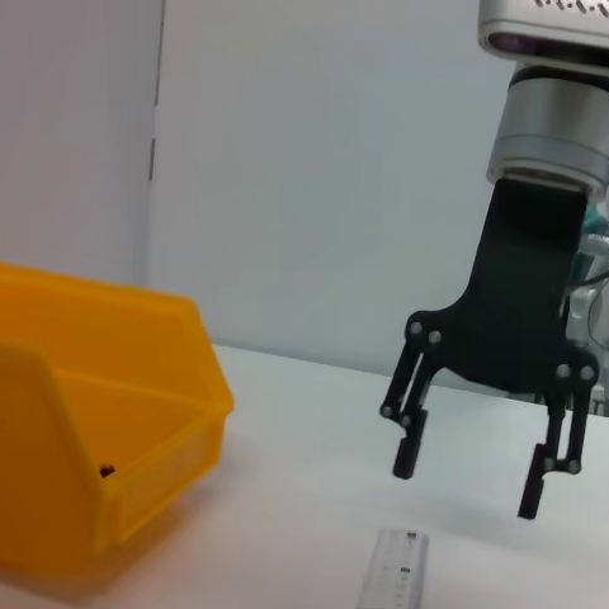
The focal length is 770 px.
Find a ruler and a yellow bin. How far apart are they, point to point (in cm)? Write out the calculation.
Ruler: at (393, 582), depth ≈ 41.9 cm
Yellow bin: at (94, 392), depth ≈ 48.8 cm
Gap across the image ≈ 20.8 cm
Depth gap = 48.8 − 41.9 = 6.9 cm
Straight-line distance = √(gap across the image² + depth gap²) = √(20.8² + 6.9²) = 21.9 cm
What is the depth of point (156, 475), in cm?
39.4
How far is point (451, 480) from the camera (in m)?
0.557
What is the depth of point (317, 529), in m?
0.464
